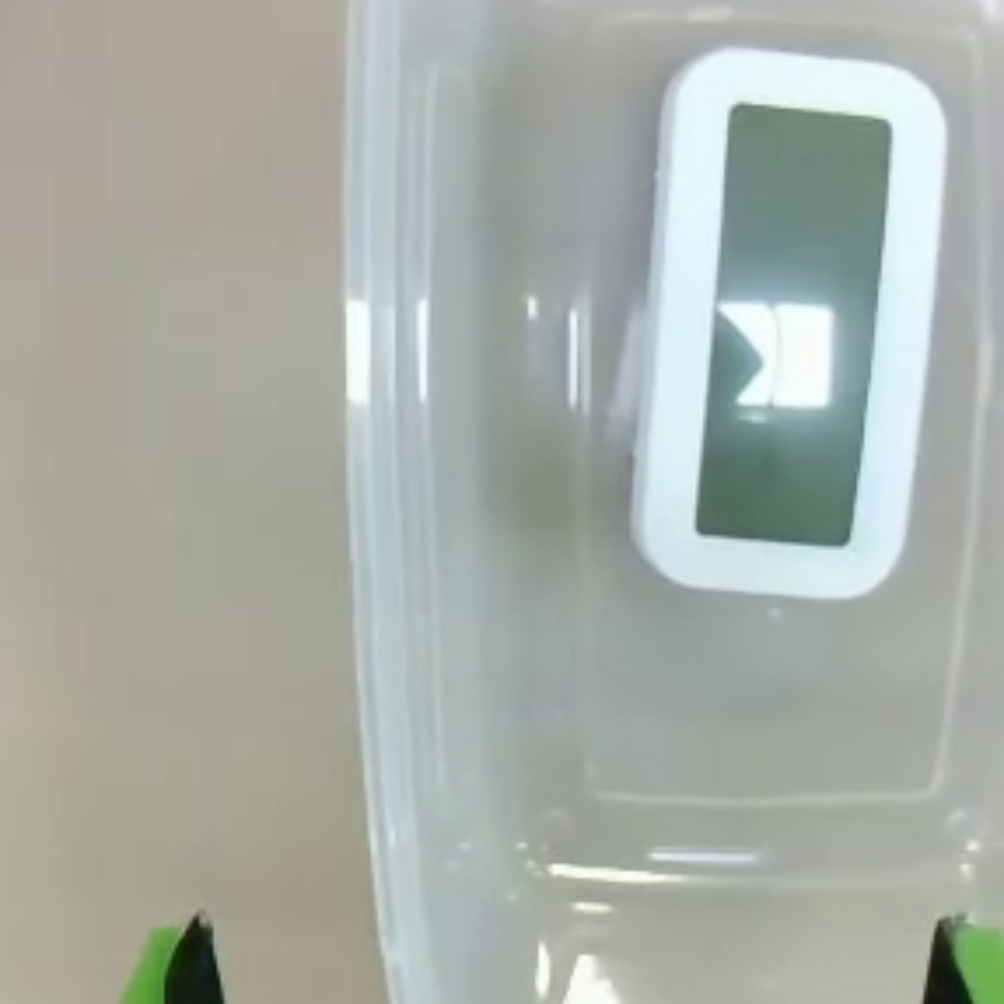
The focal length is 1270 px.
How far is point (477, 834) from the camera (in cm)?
38.4
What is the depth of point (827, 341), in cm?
30.1
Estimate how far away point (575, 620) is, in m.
0.377
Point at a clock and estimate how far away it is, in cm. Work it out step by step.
Location: (788, 320)
Edges: (769, 591), (810, 57)
Apparent size = sqrt((810 - 769)^2 + (591 - 57)^2) = 536 px
Real size: about 13.5 cm
Distance from the camera = focal length * real size / apparent size = 1270 * 13.5 / 536 = 32.0 cm
